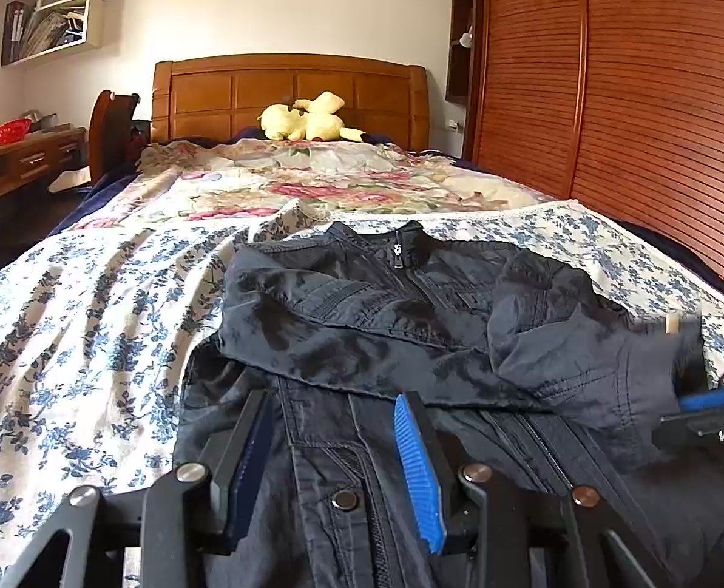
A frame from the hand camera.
The spot at (326, 98) has a depth from the camera of 1596 millimetres.
Straight-line distance, the spot at (327, 456) to the spot at (234, 42): 2000 millimetres.
Seen from the camera, the spot at (327, 456) lies at a depth of 227 millimetres.
From the spot at (470, 442) to the spot at (440, 179) it is 1129 millimetres.
Of the spot at (234, 42) and the spot at (462, 211), the one in front from the camera's view is the spot at (462, 211).
In this image, the depth of the spot at (440, 179) is roughly 1233 millimetres.
The distance from the camera to the spot at (269, 224) is 626 millimetres.
